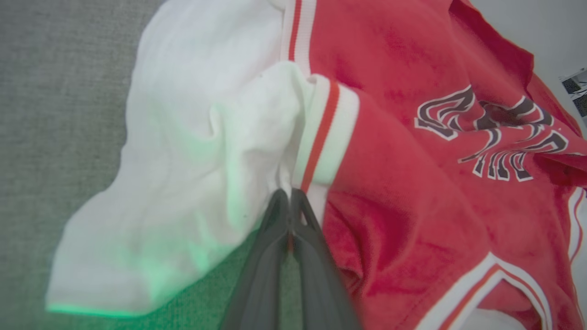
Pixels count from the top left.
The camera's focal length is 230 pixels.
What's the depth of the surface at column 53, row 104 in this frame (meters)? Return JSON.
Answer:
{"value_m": 0.075}
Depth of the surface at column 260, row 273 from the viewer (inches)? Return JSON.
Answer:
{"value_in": 2.5}
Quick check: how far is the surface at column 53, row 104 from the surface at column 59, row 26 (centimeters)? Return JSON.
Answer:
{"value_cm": 3.5}
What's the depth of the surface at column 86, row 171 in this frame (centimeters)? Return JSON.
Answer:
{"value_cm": 7.2}
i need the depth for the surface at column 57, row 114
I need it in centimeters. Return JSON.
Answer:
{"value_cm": 7.4}
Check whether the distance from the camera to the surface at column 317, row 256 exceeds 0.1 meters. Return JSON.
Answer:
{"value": false}
